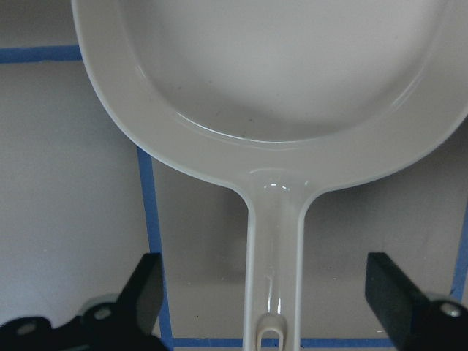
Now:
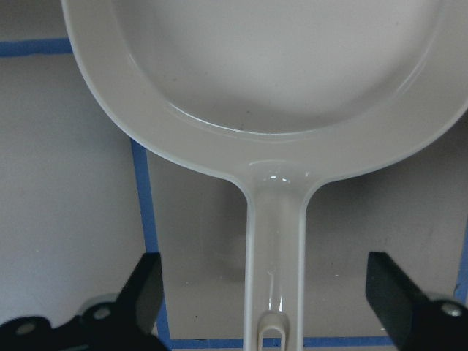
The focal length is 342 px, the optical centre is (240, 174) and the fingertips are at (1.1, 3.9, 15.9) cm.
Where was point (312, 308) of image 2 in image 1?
[310, 310]
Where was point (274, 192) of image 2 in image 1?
[274, 200]
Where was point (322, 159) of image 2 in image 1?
[322, 168]
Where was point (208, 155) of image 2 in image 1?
[211, 163]
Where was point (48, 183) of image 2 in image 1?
[56, 185]
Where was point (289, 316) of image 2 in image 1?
[287, 318]
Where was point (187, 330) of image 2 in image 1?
[188, 329]
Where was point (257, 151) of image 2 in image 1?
[258, 159]
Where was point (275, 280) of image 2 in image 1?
[273, 284]
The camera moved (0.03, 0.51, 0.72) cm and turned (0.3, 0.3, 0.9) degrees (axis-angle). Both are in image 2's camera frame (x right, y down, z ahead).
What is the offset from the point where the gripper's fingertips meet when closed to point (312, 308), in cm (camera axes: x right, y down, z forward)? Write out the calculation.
In image 1: (310, 310)
Lens distortion: small
Corrected for the turn = (310, 310) rotated by (-0.3, -0.3, -0.9) degrees = (310, 311)
Disparity in y = 311 - 308 = 3 px, too small to triangulate
Depth by eye: about 27.3 cm
Right of the camera = (x - centre x) * depth / focal length = (312 - 240) * 27.3 / 342 = 5.7 cm
Down from the camera = (y - centre y) * depth / focal length = (308 - 174) * 27.3 / 342 = 10.7 cm
Offset = (right, down, depth) - fingertips = (5.7, 10.7, 27.3) - (1.1, 3.9, 15.9) = (4.6, 6.8, 11.4) cm
If I closed now, would that point be between the fingertips? no
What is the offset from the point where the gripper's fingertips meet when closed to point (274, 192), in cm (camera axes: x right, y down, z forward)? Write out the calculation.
In image 1: (274, 200)
Lens distortion: small
Corrected for the turn = (274, 200) rotated by (-0.3, -0.3, -0.9) degrees = (273, 201)
Disparity in y = 201 - 192 = 9 px, too small to triangulate
Depth by eye: about 20.4 cm
Right of the camera = (x - centre x) * depth / focal length = (274 - 240) * 20.4 / 342 = 2.0 cm
Down from the camera = (y - centre y) * depth / focal length = (192 - 174) * 20.4 / 342 = 1.1 cm
Offset = (right, down, depth) - fingertips = (2.0, 1.1, 20.4) - (1.1, 3.9, 15.9) = (0.9, -2.8, 4.5) cm
If I closed now, would that point be between the fingertips? no
